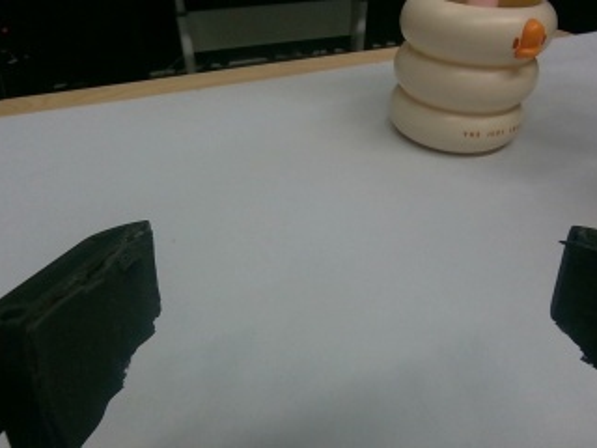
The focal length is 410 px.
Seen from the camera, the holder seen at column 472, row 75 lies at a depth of 25.9 centimetres.
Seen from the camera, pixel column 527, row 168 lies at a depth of 28.5 centimetres.
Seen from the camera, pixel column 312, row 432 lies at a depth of 15.0 centimetres.
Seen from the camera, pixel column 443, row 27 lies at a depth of 24.9 centimetres.
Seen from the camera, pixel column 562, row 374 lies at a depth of 16.5 centimetres.
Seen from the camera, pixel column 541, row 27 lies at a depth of 23.9 centimetres.
